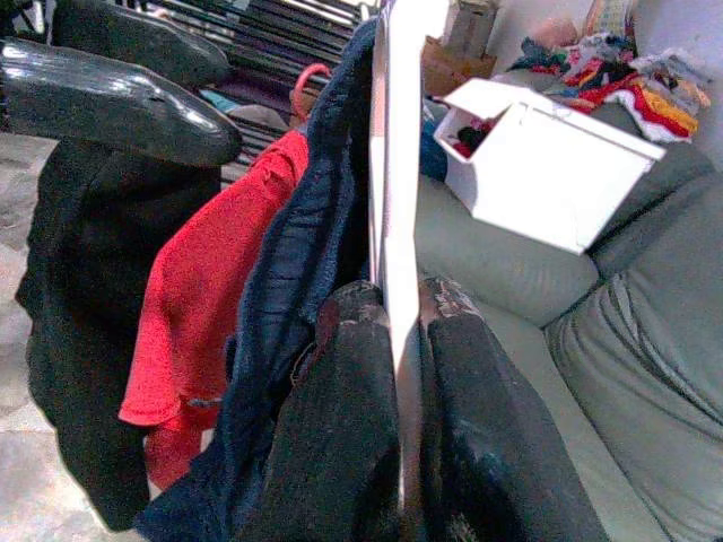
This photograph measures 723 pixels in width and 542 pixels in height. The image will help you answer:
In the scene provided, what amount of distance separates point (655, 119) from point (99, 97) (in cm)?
129.3

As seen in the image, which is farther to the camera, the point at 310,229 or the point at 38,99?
the point at 310,229

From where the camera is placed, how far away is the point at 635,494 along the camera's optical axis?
66.7 centimetres

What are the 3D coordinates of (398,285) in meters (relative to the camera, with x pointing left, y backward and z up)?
(-0.006, -0.079, -0.003)

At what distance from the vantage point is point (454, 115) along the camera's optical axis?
1.14 metres

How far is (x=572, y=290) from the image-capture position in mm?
952

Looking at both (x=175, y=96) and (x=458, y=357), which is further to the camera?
(x=175, y=96)

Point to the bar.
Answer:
(395,226)

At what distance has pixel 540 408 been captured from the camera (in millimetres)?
64

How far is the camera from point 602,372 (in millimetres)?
785

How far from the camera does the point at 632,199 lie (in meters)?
0.99

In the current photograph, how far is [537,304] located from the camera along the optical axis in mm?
952

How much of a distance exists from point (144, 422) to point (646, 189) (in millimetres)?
1050

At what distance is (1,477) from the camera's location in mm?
743

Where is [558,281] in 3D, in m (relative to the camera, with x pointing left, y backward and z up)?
(-0.411, -0.951, -0.033)

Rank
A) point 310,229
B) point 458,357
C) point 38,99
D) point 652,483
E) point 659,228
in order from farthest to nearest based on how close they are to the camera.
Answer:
point 659,228 > point 652,483 > point 310,229 > point 38,99 > point 458,357

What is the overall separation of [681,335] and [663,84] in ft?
2.35

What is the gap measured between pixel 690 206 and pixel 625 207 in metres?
0.15
